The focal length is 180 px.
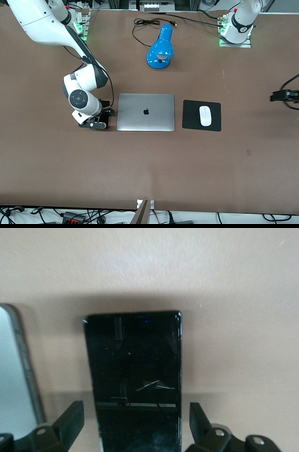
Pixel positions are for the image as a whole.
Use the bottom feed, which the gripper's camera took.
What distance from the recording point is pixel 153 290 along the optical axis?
0.426ft

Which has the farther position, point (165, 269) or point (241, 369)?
point (241, 369)

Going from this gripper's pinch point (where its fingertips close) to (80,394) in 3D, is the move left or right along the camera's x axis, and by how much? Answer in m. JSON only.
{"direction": "left", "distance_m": 0.049}

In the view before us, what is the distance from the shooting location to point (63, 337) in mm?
139

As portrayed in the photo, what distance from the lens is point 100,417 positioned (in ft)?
0.484

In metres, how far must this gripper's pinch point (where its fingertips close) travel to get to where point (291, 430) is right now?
0.142

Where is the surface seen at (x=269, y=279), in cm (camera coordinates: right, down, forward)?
(8.5, -4.4, 12.8)

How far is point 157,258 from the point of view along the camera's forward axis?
0.406 ft

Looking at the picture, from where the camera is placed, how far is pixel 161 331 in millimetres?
128

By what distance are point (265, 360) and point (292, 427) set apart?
0.074m

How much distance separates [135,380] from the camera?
0.453 ft

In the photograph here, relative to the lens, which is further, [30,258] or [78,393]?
[78,393]

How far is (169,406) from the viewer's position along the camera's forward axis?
14.4cm

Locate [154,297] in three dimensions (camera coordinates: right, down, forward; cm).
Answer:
(0.3, -3.2, 13.1)

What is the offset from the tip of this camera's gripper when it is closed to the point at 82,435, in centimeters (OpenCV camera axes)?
(-5.1, 2.7, 0.0)

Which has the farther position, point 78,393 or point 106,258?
point 78,393

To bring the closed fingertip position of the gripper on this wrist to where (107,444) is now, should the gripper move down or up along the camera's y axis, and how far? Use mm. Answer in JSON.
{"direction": "down", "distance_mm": 30}

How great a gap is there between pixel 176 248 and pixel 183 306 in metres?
0.040

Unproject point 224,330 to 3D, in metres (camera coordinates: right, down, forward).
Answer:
(0.057, -0.008, 0.138)

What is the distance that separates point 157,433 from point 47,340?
117 millimetres

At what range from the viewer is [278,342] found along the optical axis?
0.464 ft

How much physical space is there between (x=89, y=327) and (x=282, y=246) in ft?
0.475

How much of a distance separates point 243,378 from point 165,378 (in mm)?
68

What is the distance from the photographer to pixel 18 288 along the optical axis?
128 millimetres

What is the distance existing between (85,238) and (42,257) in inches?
1.28
